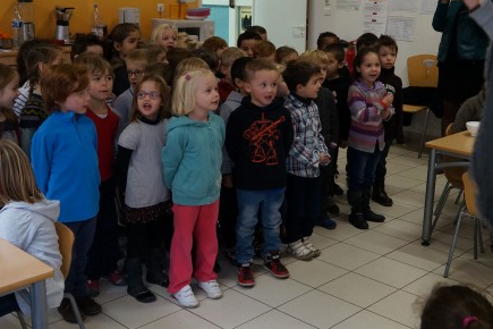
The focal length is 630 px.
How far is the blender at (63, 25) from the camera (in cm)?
607.0
